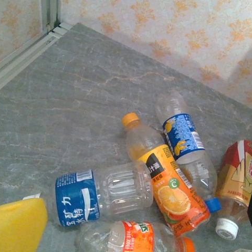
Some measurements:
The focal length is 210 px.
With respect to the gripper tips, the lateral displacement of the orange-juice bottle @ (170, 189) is 3.4 cm to the right.
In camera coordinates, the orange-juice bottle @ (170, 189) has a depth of 29.5 cm.
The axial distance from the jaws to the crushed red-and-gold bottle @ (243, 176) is 20.6 cm.
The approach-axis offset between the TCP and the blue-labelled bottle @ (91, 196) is 11.5 cm.
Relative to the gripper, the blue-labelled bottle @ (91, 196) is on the left.
